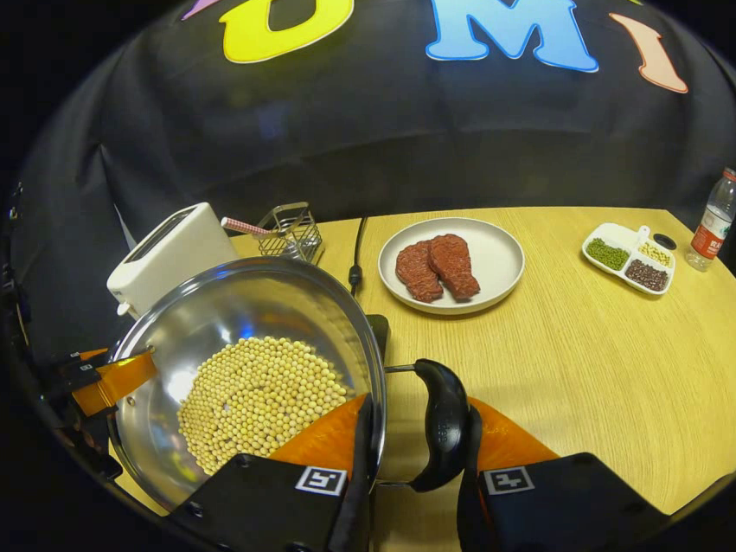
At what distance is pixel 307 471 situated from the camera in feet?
0.213

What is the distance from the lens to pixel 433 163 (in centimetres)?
50.4

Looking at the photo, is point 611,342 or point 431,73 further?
point 431,73

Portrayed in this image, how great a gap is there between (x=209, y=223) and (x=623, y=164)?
83.6cm

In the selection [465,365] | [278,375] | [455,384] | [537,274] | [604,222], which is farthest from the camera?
[604,222]

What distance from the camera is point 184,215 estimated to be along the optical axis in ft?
1.250

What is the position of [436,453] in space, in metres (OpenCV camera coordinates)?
(0.024, 0.081, 0.088)

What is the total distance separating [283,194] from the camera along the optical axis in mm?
598

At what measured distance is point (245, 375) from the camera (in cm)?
20.9

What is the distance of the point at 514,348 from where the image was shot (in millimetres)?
269

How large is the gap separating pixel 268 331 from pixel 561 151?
61.3cm

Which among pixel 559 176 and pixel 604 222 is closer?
pixel 604 222

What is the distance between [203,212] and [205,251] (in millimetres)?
72

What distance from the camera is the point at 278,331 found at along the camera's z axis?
23.4cm

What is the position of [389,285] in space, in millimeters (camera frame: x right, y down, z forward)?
(29, 14, 378)

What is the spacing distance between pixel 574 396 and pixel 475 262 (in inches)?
10.19

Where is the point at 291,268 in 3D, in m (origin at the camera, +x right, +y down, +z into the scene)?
(-0.060, -0.007, 0.211)

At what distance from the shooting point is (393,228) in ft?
1.710

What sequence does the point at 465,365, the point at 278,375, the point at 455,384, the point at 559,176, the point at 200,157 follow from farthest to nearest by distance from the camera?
the point at 200,157
the point at 559,176
the point at 465,365
the point at 278,375
the point at 455,384

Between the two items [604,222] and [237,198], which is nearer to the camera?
[604,222]

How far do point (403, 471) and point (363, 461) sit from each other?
0.562 feet

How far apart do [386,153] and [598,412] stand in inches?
22.94

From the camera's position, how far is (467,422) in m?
0.099
